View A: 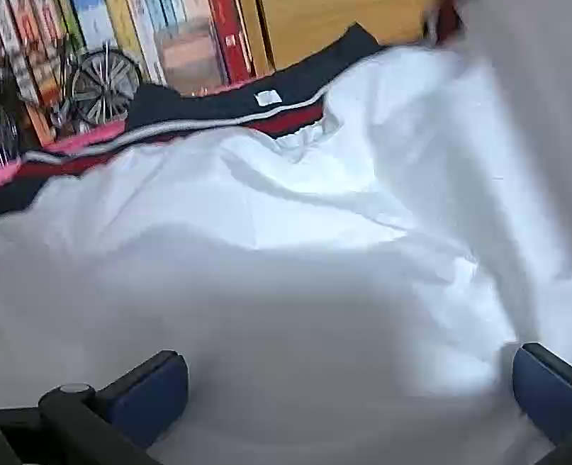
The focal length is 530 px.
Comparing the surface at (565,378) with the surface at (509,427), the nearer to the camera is the surface at (565,378).
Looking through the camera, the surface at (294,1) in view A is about 39 cm away.
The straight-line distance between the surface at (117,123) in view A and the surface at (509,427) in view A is 36 cm.
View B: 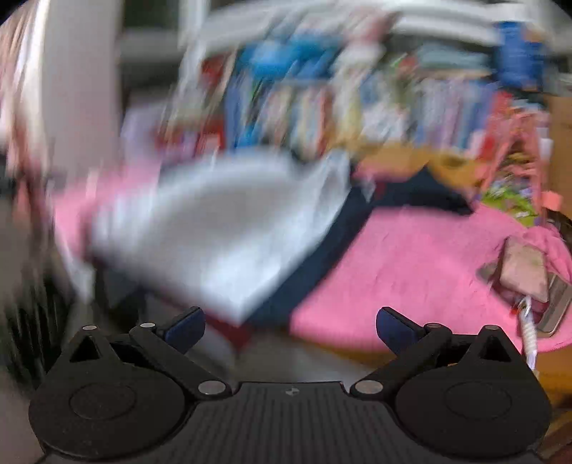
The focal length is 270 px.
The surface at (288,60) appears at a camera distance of 68 cm.
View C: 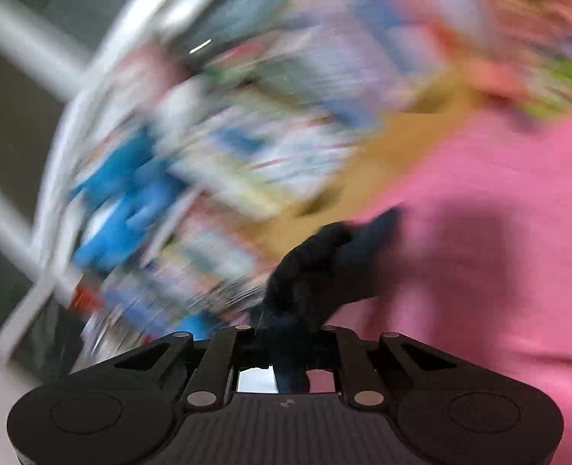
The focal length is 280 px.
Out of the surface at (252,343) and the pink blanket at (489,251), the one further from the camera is the pink blanket at (489,251).
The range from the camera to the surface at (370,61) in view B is 61 cm.
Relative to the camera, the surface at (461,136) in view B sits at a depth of 57 cm.
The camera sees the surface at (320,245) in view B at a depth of 34 cm.
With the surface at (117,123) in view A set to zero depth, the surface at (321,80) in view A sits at -7 cm.
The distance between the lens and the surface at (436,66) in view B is 54 cm.
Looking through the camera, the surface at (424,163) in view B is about 63 cm away.
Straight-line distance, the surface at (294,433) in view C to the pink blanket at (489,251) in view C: 24 cm.
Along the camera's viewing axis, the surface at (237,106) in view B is 79 cm out.
